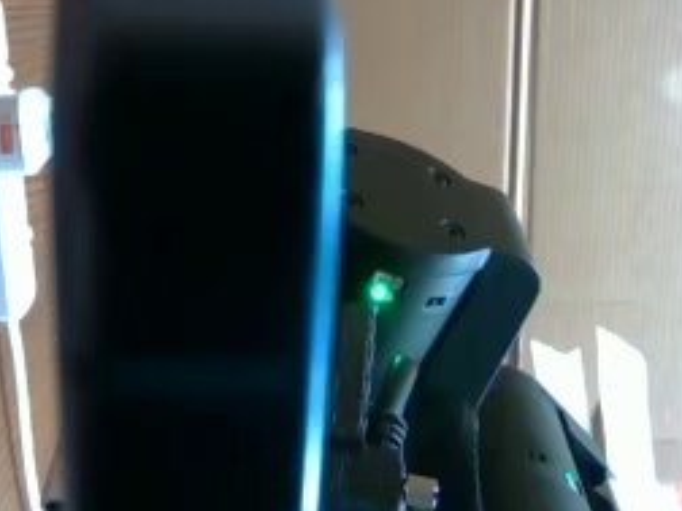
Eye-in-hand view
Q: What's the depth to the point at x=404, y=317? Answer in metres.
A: The point at x=404, y=317 has a depth from the camera of 0.230 metres.
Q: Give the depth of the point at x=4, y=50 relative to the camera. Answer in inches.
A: Looking through the camera, the point at x=4, y=50 is about 20.5 inches away.
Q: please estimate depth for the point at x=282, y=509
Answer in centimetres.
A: The z-distance from the camera to the point at x=282, y=509 is 5.7 centimetres.
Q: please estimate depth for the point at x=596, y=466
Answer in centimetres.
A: The point at x=596, y=466 sits 29.4 centimetres from the camera.
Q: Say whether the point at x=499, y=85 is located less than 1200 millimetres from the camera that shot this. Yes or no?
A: Yes
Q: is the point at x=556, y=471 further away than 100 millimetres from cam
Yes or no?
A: Yes
